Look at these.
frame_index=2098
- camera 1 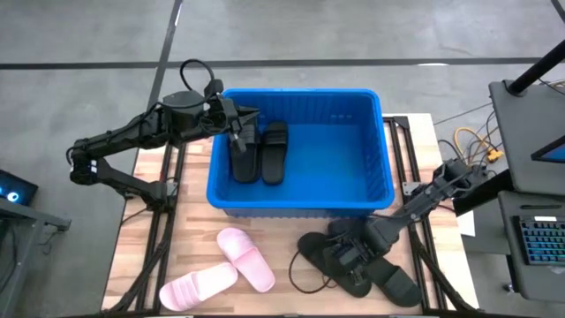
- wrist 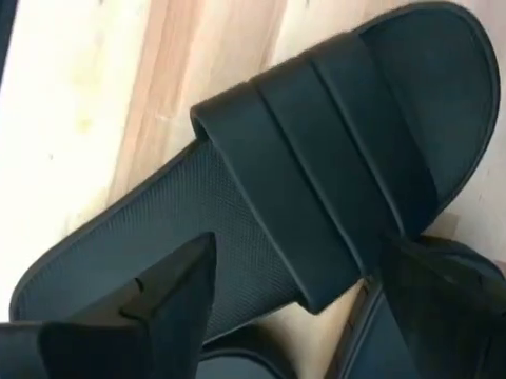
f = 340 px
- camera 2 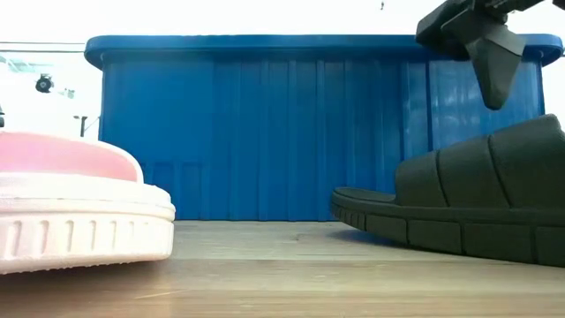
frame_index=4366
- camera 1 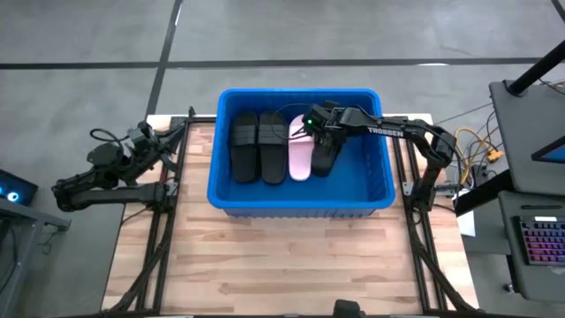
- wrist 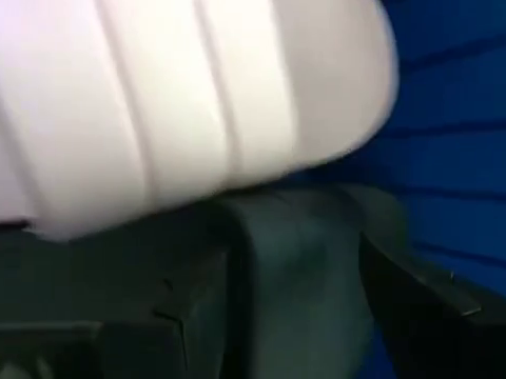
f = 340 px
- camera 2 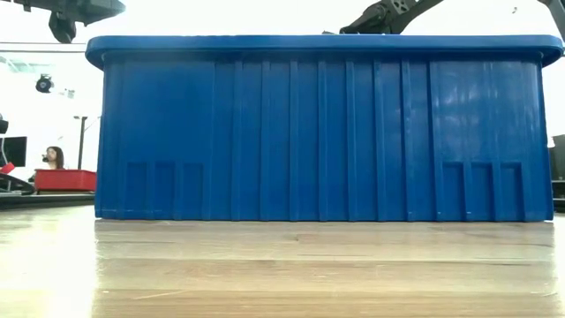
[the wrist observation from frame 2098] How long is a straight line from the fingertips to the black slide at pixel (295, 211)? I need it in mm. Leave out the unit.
29

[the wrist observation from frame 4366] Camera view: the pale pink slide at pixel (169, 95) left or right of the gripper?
left

